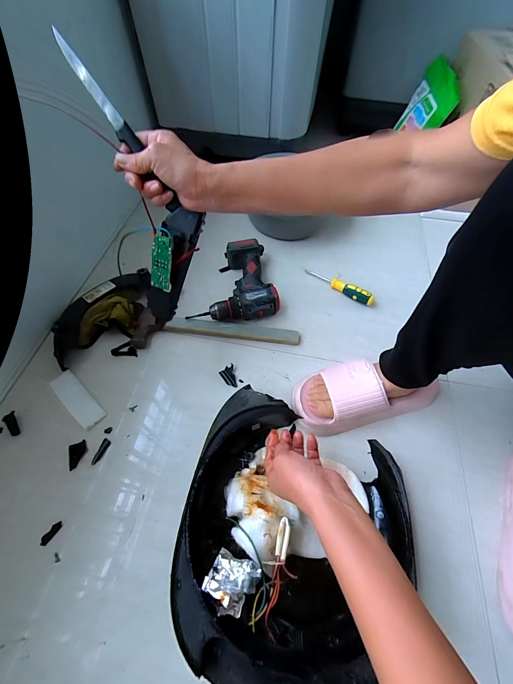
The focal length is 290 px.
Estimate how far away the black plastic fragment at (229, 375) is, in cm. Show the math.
Endpoints: (230, 363), (236, 387)
True size ≈ 4.7 cm
Apparent size = √((236 − 230)² + (387 − 363)²) = 25 px
Distance = focal length × true size / apparent size = 290 × 4.7 / 25 = 54.5 cm
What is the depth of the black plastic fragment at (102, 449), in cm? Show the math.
Endpoints: (108, 438), (92, 465)
True size ≈ 5.1 cm
Apparent size = √((108 − 92)² + (465 − 438)²) = 31 px
Distance = focal length × true size / apparent size = 290 × 5.1 / 31 = 47.7 cm
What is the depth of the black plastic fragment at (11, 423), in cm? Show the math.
Endpoints: (6, 414), (19, 435)
True size ≈ 4.1 cm
Apparent size = √((19 − 6)² + (435 − 414)²) = 25 px
Distance = focal length × true size / apparent size = 290 × 4.1 / 25 = 47.6 cm
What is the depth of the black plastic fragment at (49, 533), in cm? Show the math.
Endpoints: (62, 521), (40, 545)
True size ≈ 4.7 cm
Apparent size = √((62 − 40)² + (545 − 521)²) = 33 px
Distance = focal length × true size / apparent size = 290 × 4.7 / 33 = 41.3 cm
